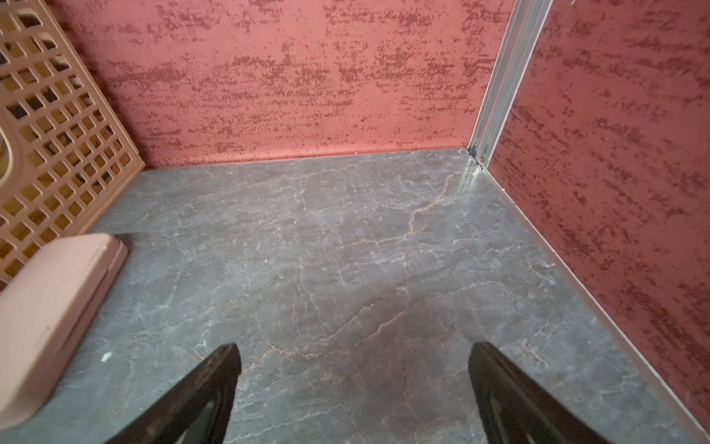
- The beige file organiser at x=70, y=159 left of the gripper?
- yep
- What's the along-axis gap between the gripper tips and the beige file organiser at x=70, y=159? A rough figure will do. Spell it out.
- twenty-five centimetres
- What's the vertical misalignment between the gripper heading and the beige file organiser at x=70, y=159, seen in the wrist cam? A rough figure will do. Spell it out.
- up by one centimetre
